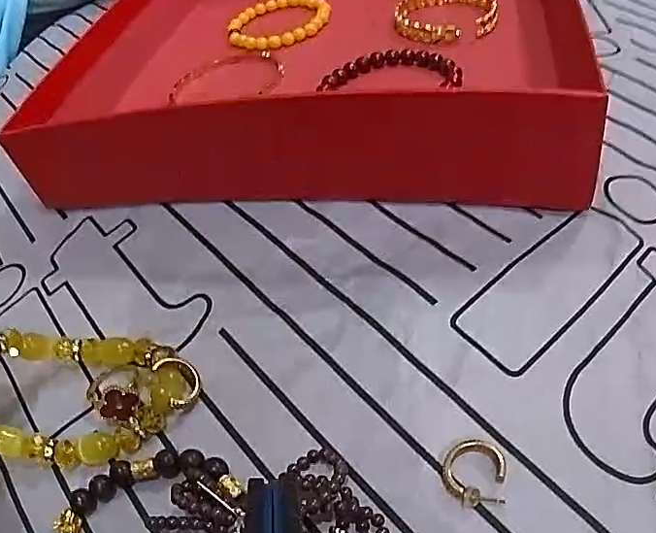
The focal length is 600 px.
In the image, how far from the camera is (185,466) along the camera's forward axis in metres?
0.169

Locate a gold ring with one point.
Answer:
[181,378]

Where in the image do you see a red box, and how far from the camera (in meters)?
(320, 154), 0.210 meters

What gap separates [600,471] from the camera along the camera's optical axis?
14.5 cm

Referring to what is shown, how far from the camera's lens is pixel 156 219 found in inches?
9.62

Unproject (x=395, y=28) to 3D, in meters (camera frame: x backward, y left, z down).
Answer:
(-0.315, -0.039, -0.133)

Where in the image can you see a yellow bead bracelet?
[58, 450]

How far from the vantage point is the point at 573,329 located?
176 millimetres

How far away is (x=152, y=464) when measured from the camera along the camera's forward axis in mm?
171

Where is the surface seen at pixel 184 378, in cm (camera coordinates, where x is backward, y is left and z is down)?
(-18.9, 4.6, 3.6)

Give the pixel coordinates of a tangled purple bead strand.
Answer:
(340, 509)

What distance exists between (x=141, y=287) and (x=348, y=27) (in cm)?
19.6

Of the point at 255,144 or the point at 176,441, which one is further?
the point at 255,144

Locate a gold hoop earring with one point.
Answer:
(475, 470)

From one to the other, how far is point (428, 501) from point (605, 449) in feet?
0.171

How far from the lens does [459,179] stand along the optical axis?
0.206 m

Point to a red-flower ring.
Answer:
[116, 402]

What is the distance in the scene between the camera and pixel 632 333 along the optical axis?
6.71 inches

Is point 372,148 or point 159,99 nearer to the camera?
point 372,148

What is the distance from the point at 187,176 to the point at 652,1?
0.296 meters

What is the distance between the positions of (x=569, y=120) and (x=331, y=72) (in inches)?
5.72

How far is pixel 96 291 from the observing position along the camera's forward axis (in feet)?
0.738

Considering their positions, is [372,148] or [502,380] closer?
[502,380]
